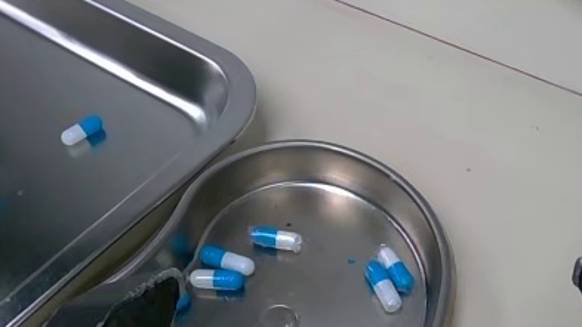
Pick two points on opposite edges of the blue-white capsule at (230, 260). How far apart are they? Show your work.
Physical span ≈ 2.2 cm
Edges: (200, 253), (253, 266)
Span in the image = √((253 − 200)² + (266 − 253)²) = 55 px
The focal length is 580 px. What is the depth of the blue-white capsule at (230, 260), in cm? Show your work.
Depth = focal length × physical span ÷ span in the image = 580 × 2.2 ÷ 55 = 23.2 cm
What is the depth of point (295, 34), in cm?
31.7
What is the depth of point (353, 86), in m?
0.291
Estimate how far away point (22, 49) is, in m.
0.311
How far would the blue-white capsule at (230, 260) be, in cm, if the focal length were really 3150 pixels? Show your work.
Depth = focal length × physical span ÷ span in the image = 3150 × 2.2 ÷ 55 = 126.0 cm
